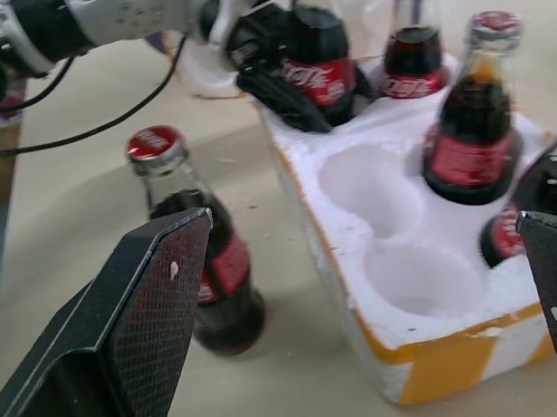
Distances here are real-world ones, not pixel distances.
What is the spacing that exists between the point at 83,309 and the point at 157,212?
7.27 inches

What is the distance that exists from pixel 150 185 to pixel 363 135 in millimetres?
163

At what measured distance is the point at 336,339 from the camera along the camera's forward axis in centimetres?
31.7

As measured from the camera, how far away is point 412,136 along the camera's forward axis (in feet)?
1.034

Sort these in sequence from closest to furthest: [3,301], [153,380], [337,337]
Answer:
[153,380]
[337,337]
[3,301]

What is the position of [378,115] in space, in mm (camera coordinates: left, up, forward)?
(-77, 72, 334)

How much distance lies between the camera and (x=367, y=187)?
12.44 inches

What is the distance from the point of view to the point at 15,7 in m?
0.317

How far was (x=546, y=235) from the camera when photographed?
0.289 ft

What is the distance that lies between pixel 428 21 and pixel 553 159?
162mm

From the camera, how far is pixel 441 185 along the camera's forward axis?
29.1 cm

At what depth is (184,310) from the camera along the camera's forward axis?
0.279ft

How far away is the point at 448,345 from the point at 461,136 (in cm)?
12.8

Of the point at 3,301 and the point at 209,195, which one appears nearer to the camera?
the point at 209,195

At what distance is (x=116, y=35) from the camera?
34.4cm

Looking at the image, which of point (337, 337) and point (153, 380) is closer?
point (153, 380)

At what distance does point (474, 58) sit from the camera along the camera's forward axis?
0.791ft

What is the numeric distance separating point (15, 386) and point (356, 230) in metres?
0.217

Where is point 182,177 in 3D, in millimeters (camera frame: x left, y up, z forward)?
(51, 16, 237)

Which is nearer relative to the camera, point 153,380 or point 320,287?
point 153,380

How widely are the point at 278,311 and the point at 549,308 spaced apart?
0.264 m

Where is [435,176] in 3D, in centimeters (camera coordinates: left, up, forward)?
(-10.6, 2.1, 29.2)

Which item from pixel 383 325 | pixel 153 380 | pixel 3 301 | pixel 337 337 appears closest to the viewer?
pixel 153 380
